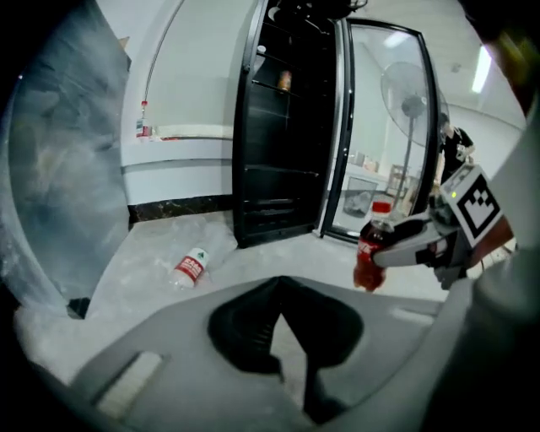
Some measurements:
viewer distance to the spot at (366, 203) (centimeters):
82.7
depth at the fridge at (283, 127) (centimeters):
59.1
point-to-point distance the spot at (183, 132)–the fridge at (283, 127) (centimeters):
58.2
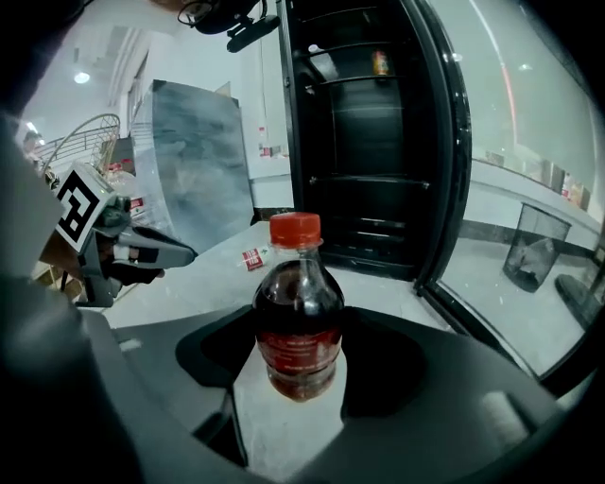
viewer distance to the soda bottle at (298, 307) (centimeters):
6.9
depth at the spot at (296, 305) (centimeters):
6.9
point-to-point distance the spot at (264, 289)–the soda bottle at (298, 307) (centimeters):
2.4
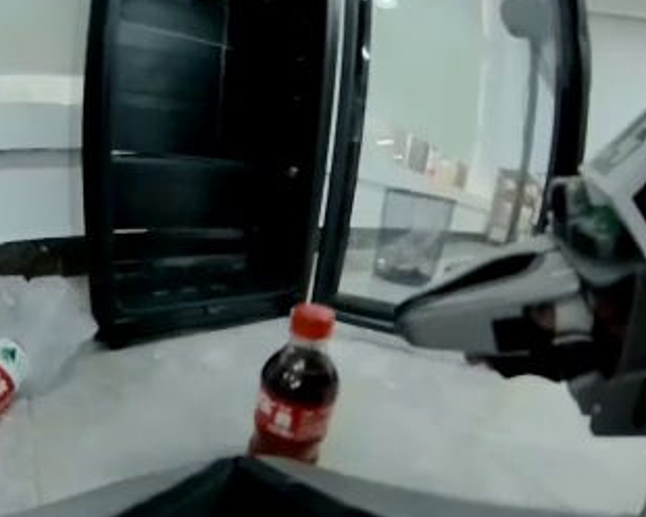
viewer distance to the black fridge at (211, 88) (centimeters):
64.1
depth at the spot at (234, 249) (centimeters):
49.9
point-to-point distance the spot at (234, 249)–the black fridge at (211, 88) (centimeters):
40.4
